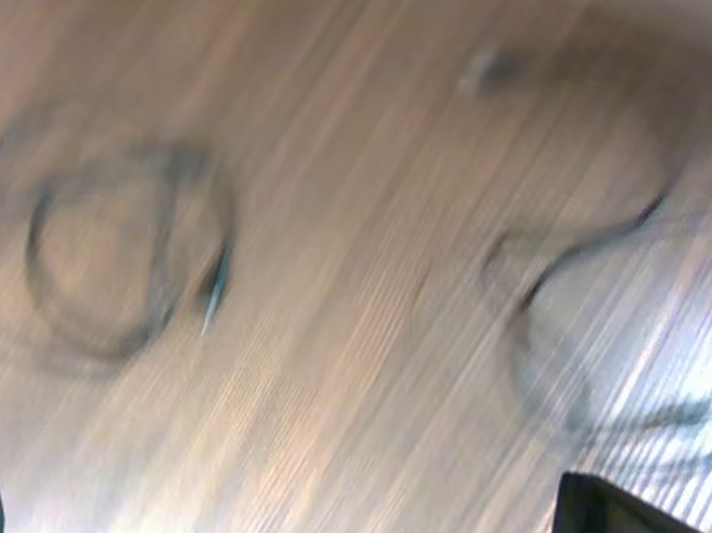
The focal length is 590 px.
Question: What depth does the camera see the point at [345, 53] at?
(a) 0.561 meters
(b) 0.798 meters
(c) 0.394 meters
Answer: (c)

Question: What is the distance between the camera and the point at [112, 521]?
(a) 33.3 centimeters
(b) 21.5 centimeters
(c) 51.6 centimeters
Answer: (a)

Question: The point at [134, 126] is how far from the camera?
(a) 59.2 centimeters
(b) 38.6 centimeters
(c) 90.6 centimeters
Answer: (b)

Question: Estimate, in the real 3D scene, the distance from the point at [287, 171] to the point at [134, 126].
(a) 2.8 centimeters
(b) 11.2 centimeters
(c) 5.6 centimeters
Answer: (b)

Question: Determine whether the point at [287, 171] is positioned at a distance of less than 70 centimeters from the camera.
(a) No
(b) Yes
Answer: (b)

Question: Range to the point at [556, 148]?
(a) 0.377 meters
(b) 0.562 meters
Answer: (a)

